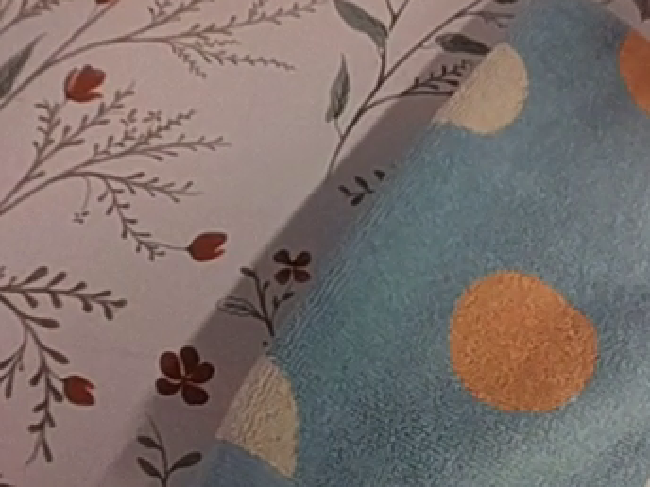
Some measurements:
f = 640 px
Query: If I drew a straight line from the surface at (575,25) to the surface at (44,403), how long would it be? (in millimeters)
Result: 222
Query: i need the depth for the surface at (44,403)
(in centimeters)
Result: 16.9
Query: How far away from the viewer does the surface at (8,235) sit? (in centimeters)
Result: 18.5
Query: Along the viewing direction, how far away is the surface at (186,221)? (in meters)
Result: 0.194
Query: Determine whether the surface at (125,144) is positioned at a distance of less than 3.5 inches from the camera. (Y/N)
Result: N
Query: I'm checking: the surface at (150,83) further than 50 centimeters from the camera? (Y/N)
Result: N
